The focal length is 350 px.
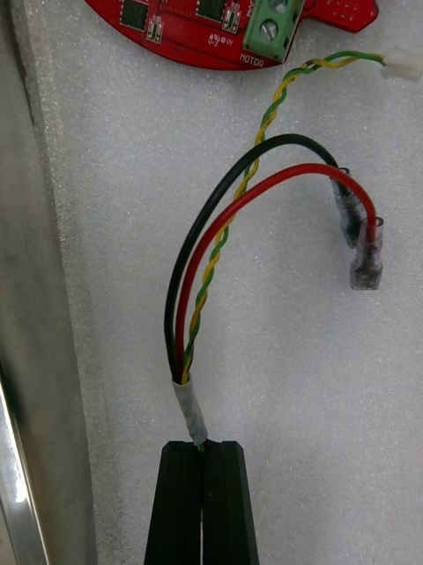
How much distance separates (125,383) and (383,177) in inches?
3.94

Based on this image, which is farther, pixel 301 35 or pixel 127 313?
pixel 127 313

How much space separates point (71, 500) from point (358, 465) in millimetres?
99

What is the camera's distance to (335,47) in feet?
0.28

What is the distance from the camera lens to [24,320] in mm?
96

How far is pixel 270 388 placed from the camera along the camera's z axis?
0.371ft

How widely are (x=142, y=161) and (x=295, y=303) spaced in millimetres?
60

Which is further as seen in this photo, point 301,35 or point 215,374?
point 215,374

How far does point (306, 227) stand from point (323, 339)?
0.116 feet

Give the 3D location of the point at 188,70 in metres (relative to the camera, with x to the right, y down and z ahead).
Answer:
(-0.004, -0.055, 0.089)

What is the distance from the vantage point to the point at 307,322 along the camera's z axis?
106 mm

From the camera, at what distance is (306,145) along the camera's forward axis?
0.09 m

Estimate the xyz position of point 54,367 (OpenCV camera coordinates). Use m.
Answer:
(-0.046, 0.026, 0.107)

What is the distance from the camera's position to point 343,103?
3.48 inches

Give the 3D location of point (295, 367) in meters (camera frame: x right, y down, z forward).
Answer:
(0.029, 0.027, 0.110)

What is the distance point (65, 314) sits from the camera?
11.0 centimetres

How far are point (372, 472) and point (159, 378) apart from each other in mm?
81

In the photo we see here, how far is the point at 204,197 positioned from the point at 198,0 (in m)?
0.05

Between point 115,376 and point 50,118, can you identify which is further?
point 115,376

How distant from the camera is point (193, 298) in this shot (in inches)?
4.20

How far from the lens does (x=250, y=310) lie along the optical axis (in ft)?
0.35
